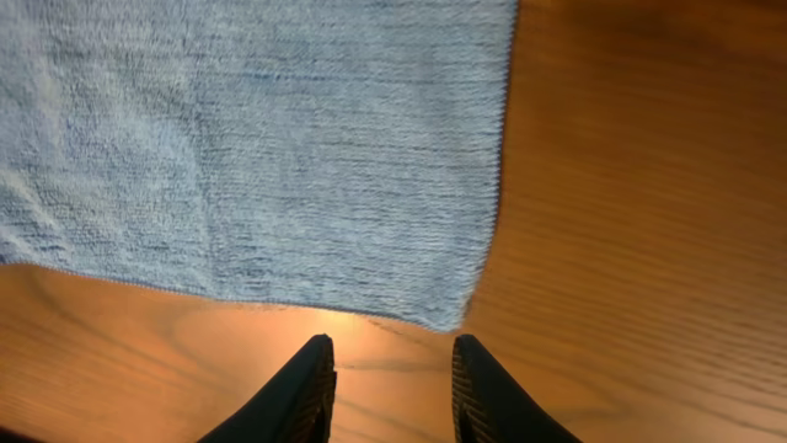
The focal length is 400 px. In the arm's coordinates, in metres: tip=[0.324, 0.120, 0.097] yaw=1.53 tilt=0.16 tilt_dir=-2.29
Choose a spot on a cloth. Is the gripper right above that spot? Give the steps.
Cloth: pixel (250, 142)
Where the gripper would land: (418, 218)
Error right in the image ≈ -0.085 m
Error up in the image ≈ 0.036 m
Image right, in the arm's axes = (cos(yaw), sin(yaw)) = (cos(1.53), sin(1.53)) = (0.041, 0.999)
Image up, in the arm's axes = (-sin(yaw), cos(yaw)) = (-0.999, 0.041)
Move = error right * image right + error up * image up = -0.085 * (0.041, 0.999) + 0.036 * (-0.999, 0.041) = (-0.039, -0.083) m
New position = tip + move = (0.324, 0.120) + (-0.039, -0.083) = (0.285, 0.037) m
Distance to move = sqrt((-0.039)^2 + (-0.083)^2) = 0.092 m
Lined up (within 0.02 m)? 0.092 >= 0.02, so no
